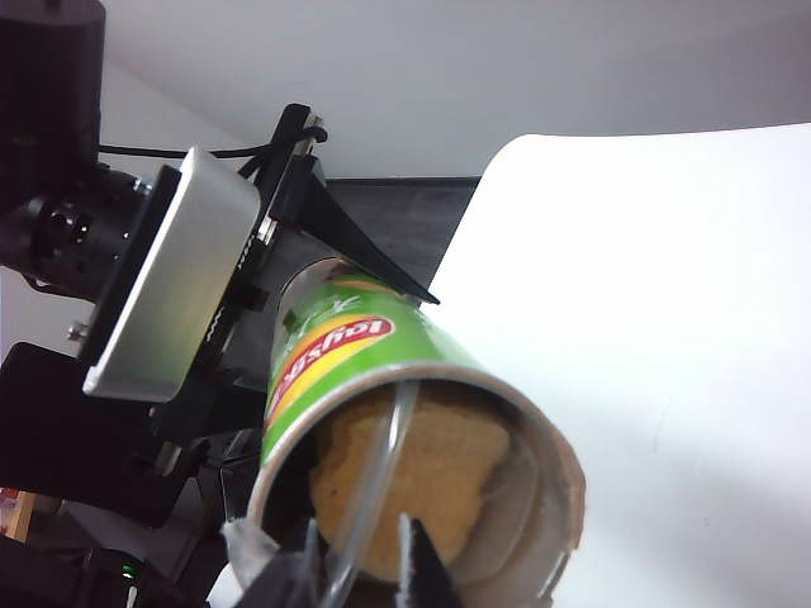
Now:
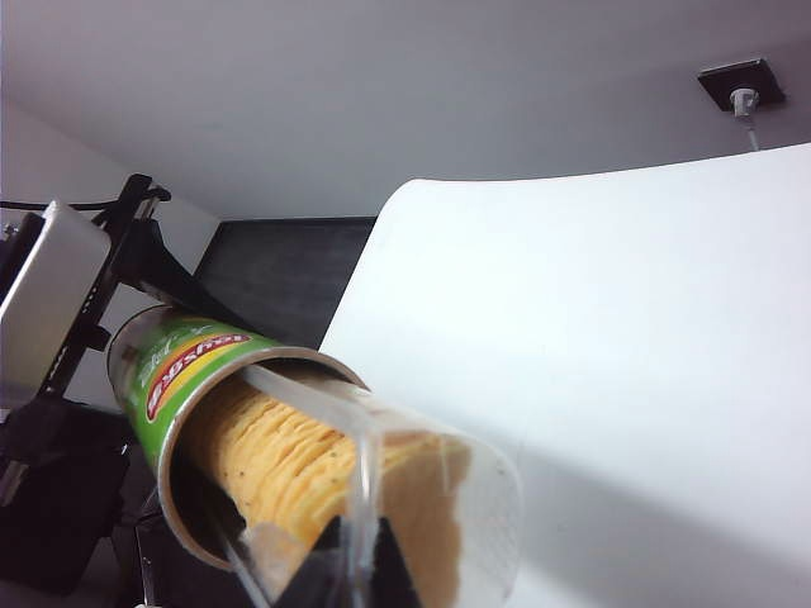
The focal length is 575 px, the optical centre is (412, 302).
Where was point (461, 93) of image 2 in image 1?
[567, 43]
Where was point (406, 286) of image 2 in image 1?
[515, 252]
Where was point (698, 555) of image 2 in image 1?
out of view
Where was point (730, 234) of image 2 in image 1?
out of view
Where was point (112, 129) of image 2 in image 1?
[203, 87]
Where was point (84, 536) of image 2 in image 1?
[176, 476]
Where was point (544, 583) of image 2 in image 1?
[686, 584]
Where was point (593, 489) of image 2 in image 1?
[750, 488]
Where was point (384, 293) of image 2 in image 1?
[490, 258]
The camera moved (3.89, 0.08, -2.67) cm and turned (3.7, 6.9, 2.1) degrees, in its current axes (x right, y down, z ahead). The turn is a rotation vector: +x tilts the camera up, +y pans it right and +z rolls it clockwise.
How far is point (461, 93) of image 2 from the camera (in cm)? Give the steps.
In image 1: (567, 43)
Lens distortion: small
With the camera's turn undone = (567, 43) rotated by (-3.7, -6.9, -2.1) degrees = (483, 88)
Disparity in x = 483 - 461 = 22 px
Pixels from centre = 483 - 412 = 71 px
Depth = (focal length * move right - pixels from centre * move ahead) / disparity = (575 * 3.89 - 71 * (-2.67)) / 22 = (2236.75 - (-189.57)) / 22 = 2426.32 / 22 = 110.3 cm
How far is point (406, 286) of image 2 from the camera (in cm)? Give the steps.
In image 1: (515, 252)
Lens distortion: small
With the camera's turn undone = (515, 252) rotated by (-3.7, -6.9, -2.1) degrees = (443, 287)
Disparity in x = 443 - 406 = 37 px
Pixels from centre = 443 - 412 = 31 px
Depth = (focal length * move right - pixels from centre * move ahead) / disparity = (575 * 3.89 - 31 * (-2.67)) / 37 = (2236.75 - (-82.77)) / 37 = 2319.52 / 37 = 62.7 cm
